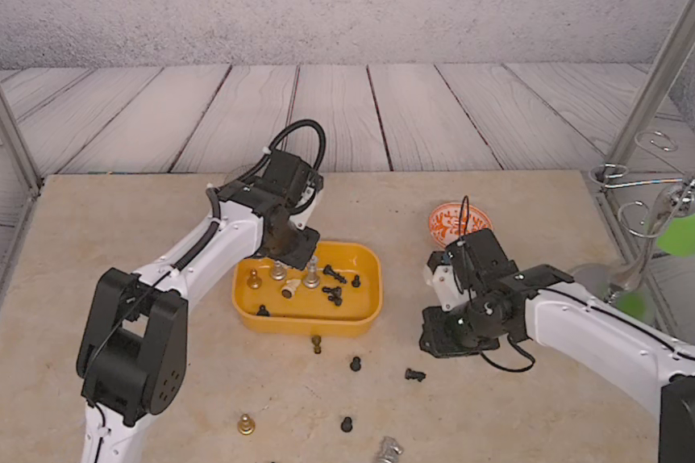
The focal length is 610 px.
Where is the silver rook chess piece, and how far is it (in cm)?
(389, 451), 86.9 cm
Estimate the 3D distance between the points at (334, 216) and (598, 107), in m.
0.542
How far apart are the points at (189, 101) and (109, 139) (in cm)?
19.7
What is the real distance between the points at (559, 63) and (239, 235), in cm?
72.6
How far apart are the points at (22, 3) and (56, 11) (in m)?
0.052
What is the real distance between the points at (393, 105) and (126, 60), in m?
0.496
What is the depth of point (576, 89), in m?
1.125
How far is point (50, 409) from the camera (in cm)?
92.8
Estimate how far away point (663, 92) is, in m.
1.085
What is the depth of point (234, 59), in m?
1.075
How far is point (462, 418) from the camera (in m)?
0.915
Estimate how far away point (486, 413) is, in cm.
91.4
